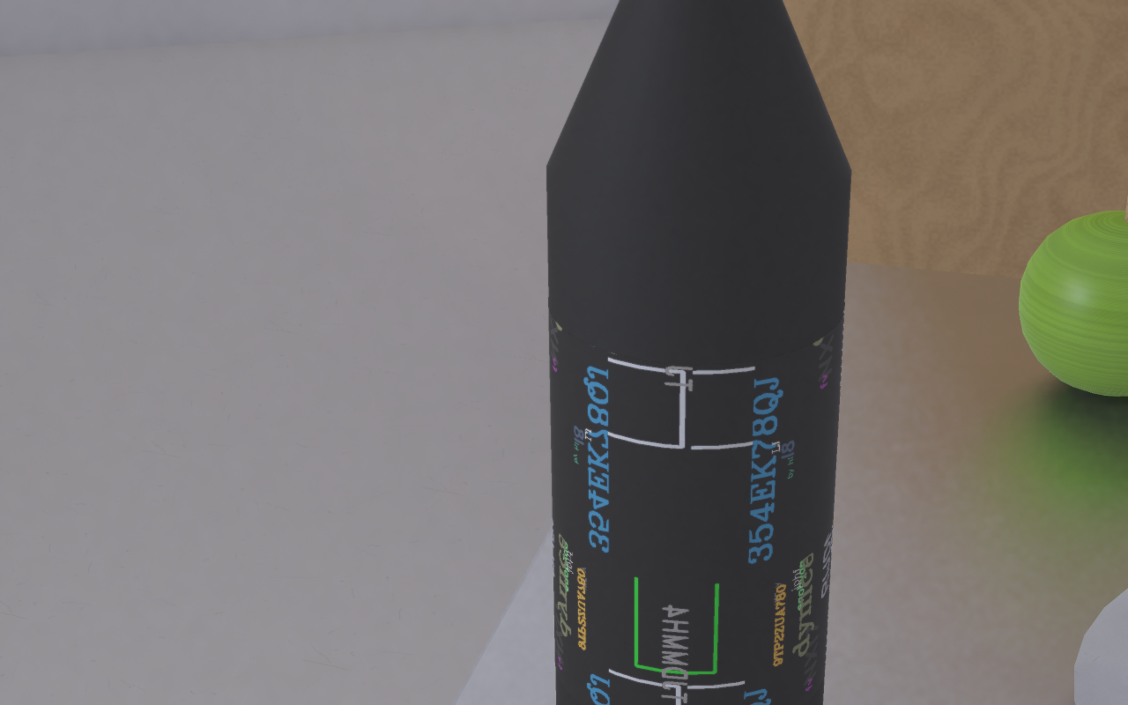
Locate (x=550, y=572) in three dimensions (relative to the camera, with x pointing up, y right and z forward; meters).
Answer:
(-0.075, -0.005, 0.668)

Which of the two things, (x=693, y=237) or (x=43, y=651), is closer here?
(x=693, y=237)

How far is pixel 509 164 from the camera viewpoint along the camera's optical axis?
3.408m

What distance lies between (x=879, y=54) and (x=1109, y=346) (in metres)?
0.414

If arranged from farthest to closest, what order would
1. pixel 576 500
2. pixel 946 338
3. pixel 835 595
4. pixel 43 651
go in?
pixel 43 651, pixel 946 338, pixel 835 595, pixel 576 500

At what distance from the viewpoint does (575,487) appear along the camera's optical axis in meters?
0.505

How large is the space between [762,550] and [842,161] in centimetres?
10.0

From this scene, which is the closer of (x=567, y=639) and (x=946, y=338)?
(x=567, y=639)

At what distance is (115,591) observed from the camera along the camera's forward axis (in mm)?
2194

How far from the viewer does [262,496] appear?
238.1 cm

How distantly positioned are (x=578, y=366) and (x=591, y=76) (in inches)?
2.82

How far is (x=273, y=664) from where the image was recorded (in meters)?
2.062

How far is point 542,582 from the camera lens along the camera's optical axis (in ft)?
2.174

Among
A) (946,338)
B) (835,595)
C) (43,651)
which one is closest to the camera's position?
(835,595)

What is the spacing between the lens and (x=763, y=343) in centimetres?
47.2

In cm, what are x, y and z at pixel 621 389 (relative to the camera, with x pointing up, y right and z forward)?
(-0.9, 1.4, 48.0)

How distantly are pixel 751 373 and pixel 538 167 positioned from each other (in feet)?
9.631

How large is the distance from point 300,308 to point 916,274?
6.750 ft

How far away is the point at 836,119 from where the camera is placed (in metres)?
1.144

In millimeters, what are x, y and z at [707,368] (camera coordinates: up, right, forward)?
(-4, 34, 471)

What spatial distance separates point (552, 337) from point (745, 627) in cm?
9.0

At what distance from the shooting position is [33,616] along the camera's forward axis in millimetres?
2151
